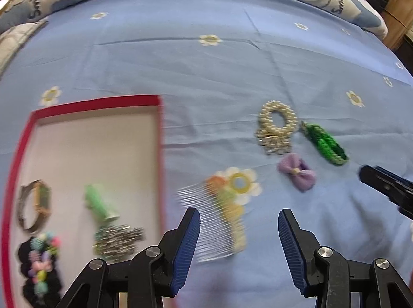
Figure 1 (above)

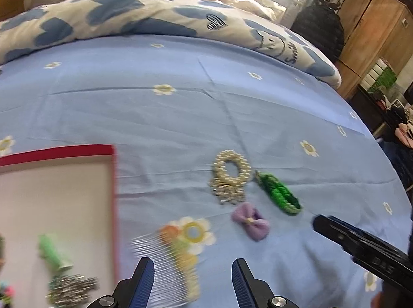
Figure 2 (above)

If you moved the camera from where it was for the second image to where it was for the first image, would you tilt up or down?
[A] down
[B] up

[A]

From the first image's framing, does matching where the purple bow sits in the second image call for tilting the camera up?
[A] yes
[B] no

[A]

